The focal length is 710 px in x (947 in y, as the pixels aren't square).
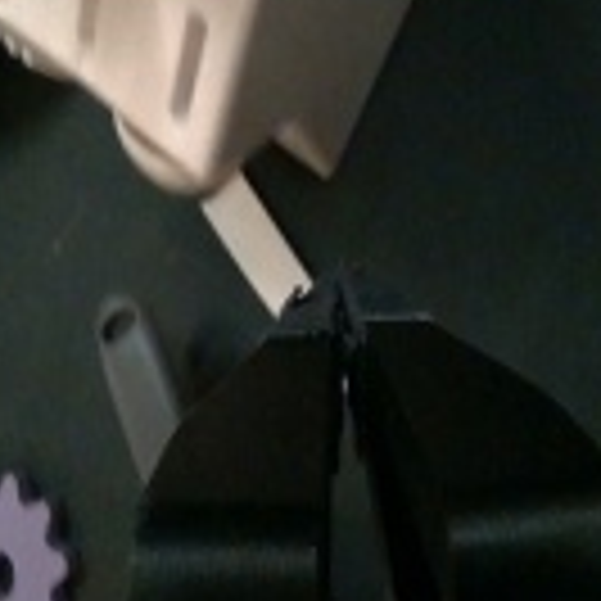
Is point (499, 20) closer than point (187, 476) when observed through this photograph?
No

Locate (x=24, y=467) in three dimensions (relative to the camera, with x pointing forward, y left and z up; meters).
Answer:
(0.270, 0.103, -0.046)

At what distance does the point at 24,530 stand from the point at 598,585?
0.766 feet

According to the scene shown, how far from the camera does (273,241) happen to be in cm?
25.0

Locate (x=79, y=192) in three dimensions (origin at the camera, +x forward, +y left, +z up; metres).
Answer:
(0.271, 0.085, 0.031)

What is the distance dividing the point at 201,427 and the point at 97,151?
199 millimetres

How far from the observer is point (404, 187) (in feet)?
0.80

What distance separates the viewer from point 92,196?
270 mm

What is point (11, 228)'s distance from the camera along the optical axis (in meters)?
0.28

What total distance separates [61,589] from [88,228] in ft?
0.33

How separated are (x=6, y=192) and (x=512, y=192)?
19.1 centimetres

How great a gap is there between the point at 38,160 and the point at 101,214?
0.03 metres

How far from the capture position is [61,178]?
10.75 inches

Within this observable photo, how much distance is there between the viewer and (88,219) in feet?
0.89

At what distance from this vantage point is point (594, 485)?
7.5cm

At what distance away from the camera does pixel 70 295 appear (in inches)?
10.63

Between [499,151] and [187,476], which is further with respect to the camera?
[499,151]

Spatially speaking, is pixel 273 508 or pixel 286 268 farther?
pixel 286 268

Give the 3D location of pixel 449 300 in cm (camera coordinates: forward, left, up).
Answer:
(24.1, -5.0, 0.0)

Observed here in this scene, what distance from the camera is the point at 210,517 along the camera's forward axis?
2.95 inches

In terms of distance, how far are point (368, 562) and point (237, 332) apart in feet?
0.24
